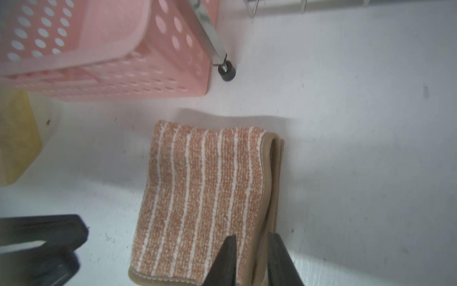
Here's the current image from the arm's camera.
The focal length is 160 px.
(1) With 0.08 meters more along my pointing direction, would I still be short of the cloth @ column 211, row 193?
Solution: no
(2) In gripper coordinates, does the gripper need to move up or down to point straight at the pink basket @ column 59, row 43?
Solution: You'd move up.
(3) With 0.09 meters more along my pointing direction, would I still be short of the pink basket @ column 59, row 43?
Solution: yes
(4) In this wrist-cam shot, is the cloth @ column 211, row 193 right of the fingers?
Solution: no
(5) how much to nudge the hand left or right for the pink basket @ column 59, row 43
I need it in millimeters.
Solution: Probably 252 millimeters left.
